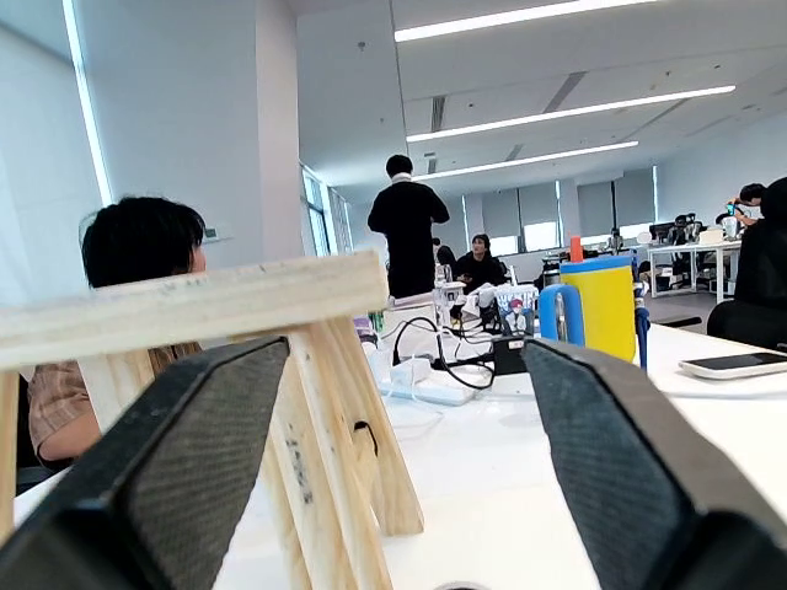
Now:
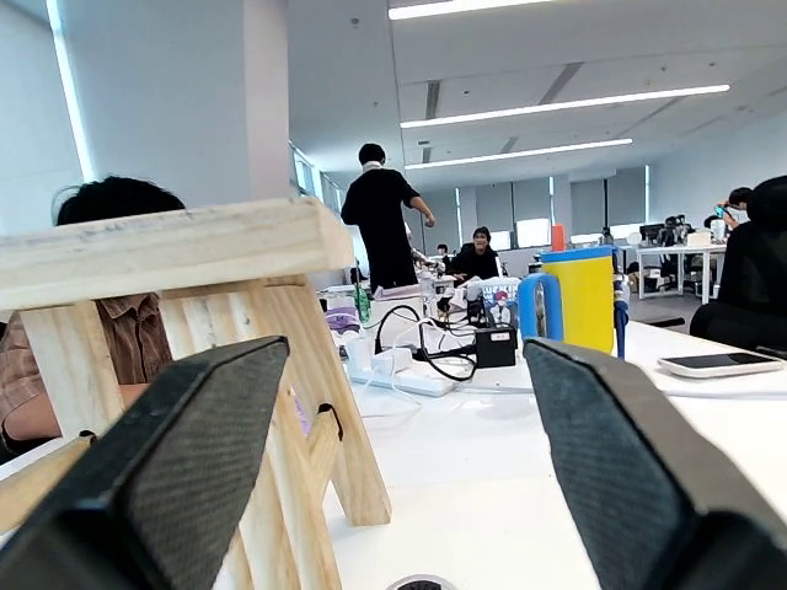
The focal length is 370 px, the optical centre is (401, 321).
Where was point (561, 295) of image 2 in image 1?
[581, 304]
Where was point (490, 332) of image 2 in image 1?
[507, 340]
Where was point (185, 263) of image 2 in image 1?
[257, 309]
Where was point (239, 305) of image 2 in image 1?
[300, 343]
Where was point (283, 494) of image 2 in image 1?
[342, 514]
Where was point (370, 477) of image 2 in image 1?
[405, 493]
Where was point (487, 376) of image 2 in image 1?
[506, 384]
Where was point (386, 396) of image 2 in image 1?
[408, 407]
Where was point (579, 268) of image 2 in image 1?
[600, 278]
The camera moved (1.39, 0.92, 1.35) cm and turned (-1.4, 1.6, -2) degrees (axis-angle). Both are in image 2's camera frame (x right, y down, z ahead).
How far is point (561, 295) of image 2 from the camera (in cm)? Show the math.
Same point in image 1: (581, 304)
Lens distortion: small
With the camera's turn undone = (581, 304) rotated by (1.4, -1.6, 2) degrees = (569, 301)
Disparity in x = 569 - 561 = 8 px, too small to triangulate
Depth ≈ 47.8 cm
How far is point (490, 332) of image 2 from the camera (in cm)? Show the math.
Same point in image 1: (507, 340)
Lens distortion: small
With the camera's turn undone = (507, 340) rotated by (1.4, -1.6, 2) degrees = (495, 334)
Disparity in x = 495 - 490 = 5 px, too small to triangulate
Depth ≈ 71.7 cm
